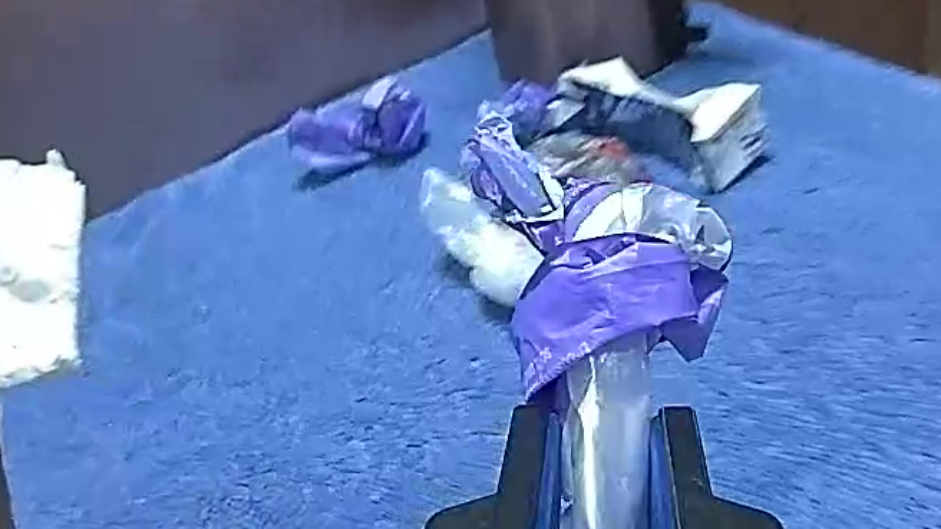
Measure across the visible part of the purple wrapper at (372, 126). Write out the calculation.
Real size ≈ 9.3 cm
Opposite edges: (298, 156), (423, 106)
Size in pixels = √((423 - 298)² + (156 - 106)²) = 135 px
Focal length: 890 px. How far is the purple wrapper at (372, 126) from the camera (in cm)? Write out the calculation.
Distance = focal length × real size / size in pixels = 890 × 9.3 / 135 = 61.3 cm
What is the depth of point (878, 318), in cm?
38.6
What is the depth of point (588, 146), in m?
0.484
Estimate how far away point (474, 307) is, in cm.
44.8
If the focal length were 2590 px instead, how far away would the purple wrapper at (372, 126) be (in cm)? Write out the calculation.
Distance = focal length × real size / size in pixels = 2590 × 9.3 / 135 = 178.4 cm
